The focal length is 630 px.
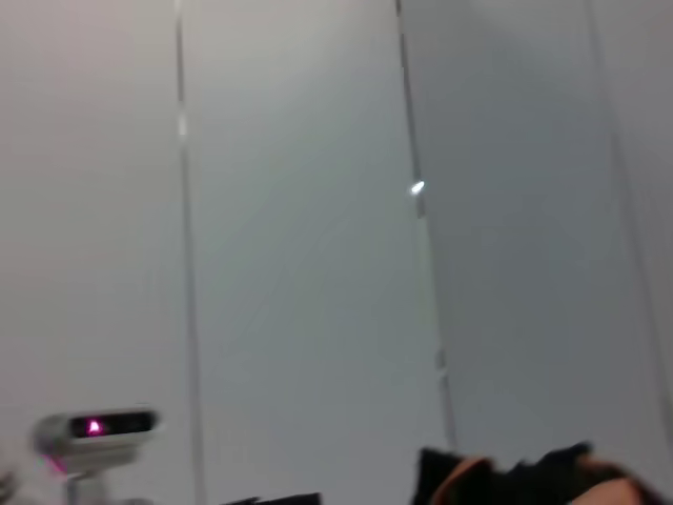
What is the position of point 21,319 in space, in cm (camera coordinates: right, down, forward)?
(-39.3, 8.0, 78.4)

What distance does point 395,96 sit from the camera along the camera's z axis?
1.029m

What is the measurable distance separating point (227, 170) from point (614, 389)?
1.888ft

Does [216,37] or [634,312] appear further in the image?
[216,37]

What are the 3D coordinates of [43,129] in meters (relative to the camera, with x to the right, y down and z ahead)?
(-0.388, -0.160, 0.831)

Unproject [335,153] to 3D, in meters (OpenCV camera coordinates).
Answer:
(-0.012, -0.155, 0.975)

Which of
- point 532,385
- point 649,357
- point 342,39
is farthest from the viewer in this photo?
point 342,39

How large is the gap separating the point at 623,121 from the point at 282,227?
46.6 centimetres

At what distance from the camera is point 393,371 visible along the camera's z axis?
3.106ft

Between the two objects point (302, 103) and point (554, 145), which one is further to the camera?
point (302, 103)

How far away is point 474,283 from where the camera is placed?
2.988 ft

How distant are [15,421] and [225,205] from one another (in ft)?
1.229

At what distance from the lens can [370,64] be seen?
1024 mm

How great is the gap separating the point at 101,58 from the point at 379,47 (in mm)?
424

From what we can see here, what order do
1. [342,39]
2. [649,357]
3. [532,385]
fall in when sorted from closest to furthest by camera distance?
1. [649,357]
2. [532,385]
3. [342,39]

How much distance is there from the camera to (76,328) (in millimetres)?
806

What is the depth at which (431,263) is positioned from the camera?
3.273 ft

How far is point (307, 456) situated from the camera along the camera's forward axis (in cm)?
88.2

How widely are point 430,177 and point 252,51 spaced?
0.329 metres

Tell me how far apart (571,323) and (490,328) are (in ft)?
0.463

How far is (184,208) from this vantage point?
882mm

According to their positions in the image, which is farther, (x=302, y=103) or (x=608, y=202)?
(x=302, y=103)

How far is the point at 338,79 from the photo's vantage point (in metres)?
0.999
